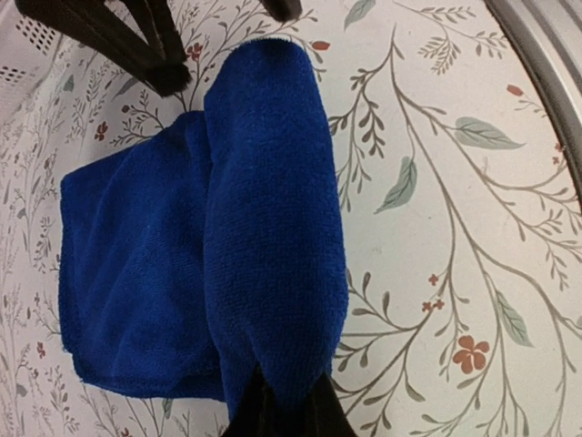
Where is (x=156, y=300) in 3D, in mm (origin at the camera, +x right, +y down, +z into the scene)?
(-65, 43, 141)

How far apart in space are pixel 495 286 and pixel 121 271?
18.4 centimetres

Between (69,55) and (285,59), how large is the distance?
0.341 m

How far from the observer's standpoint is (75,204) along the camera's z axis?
0.185 m

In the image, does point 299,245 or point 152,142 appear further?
point 152,142

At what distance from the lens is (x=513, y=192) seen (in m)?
0.107

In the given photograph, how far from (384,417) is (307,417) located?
2.64 inches

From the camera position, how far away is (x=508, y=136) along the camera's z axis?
0.112m

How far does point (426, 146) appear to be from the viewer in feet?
0.407

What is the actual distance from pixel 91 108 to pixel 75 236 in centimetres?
11.6

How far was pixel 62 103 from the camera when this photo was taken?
249 millimetres

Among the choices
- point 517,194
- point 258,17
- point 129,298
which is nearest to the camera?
point 517,194

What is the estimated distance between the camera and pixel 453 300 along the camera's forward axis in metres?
0.109

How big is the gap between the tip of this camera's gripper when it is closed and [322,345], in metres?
0.025

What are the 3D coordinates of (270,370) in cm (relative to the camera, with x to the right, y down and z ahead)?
(-0.5, 4.1, 7.5)

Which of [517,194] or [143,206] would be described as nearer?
[517,194]

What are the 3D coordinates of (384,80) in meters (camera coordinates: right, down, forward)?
(0.046, -0.065, 0.137)

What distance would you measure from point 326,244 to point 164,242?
0.302 feet

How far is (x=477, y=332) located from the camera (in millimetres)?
103

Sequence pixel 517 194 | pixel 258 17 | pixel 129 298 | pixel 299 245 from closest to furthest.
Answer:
1. pixel 299 245
2. pixel 517 194
3. pixel 129 298
4. pixel 258 17

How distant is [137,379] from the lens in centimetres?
13.7

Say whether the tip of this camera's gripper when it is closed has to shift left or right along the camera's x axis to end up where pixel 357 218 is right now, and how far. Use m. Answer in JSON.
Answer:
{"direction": "right", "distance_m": 0.029}

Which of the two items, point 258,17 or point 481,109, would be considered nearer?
point 481,109

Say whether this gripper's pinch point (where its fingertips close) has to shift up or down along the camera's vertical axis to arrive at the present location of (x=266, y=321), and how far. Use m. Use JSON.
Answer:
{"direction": "up", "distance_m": 0.023}

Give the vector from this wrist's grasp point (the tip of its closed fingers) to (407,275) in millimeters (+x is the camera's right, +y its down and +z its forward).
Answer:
(48, -27, 24)

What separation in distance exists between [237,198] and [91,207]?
0.146 metres

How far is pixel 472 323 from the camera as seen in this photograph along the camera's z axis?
104 millimetres
